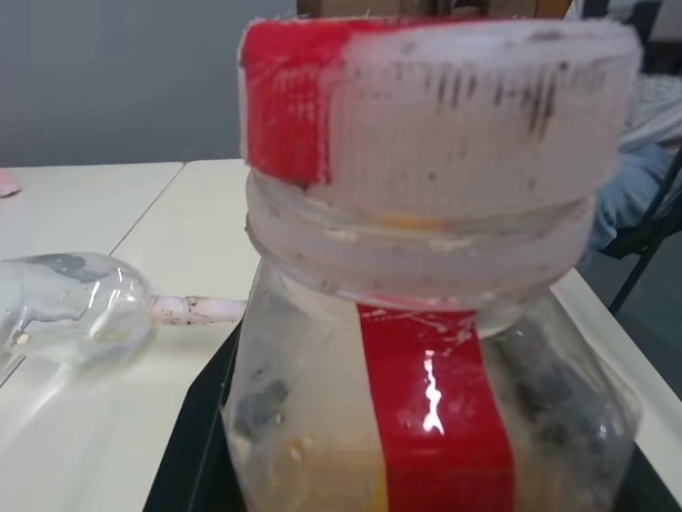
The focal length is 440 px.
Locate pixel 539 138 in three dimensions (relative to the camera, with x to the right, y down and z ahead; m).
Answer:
(0.029, -0.017, 0.063)

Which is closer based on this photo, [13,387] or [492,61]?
[492,61]

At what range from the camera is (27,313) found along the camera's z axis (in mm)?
225

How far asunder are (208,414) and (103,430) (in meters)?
0.201

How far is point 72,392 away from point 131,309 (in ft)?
0.192

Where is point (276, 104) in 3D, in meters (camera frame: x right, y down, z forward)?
(-0.010, -0.023, 0.066)

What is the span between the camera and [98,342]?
0.238 m

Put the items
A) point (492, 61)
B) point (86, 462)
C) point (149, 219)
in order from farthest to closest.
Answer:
point (149, 219) → point (86, 462) → point (492, 61)

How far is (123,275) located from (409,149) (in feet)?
0.764

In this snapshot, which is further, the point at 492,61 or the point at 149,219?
the point at 149,219

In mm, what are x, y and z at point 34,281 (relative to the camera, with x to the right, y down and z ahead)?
(-163, 14, 227)

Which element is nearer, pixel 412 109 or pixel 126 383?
pixel 412 109

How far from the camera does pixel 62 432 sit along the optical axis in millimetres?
222

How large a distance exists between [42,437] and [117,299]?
0.078 metres

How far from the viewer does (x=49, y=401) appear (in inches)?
9.34

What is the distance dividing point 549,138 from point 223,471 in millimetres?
67

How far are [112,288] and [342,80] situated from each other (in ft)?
0.741

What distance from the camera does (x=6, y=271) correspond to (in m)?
0.227

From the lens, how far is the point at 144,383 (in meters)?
0.247

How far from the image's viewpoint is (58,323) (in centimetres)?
22.9

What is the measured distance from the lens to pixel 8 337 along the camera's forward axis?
0.228 m

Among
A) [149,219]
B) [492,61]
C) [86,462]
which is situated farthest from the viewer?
[149,219]

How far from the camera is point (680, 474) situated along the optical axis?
201 mm
